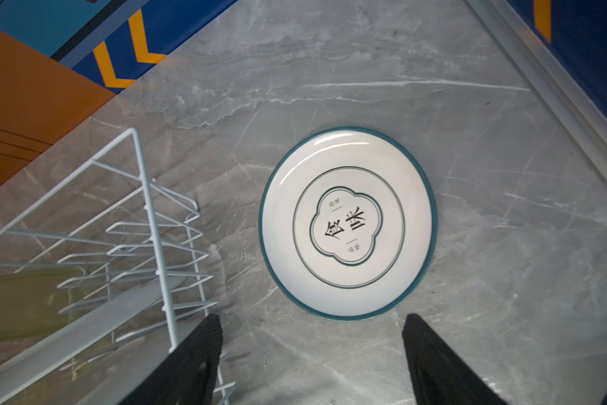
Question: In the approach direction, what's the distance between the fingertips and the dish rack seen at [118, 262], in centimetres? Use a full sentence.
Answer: The approach-axis offset between the TCP and the dish rack seen at [118, 262] is 20.5 centimetres.

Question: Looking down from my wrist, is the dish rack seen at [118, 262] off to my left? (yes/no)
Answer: yes

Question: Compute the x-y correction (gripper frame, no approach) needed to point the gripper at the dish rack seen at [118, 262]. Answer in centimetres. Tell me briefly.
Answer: Shift 29.5 centimetres left and 15.0 centimetres down.

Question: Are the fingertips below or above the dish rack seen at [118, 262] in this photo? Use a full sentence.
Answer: The fingertips appear below the dish rack seen at [118, 262] in the photo.

